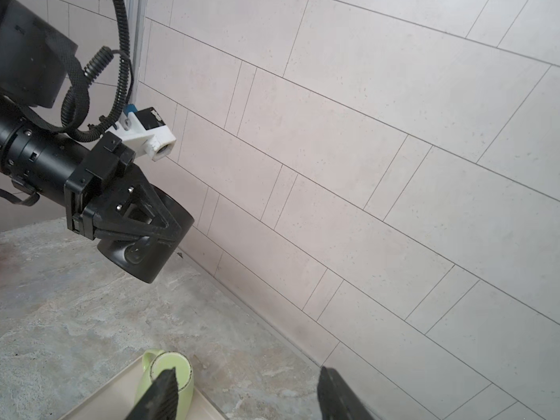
| the green mug at (158, 361) lateral position vs fingertips | 129 mm left |
| the green mug at (158, 361) observed depth | 375 mm |
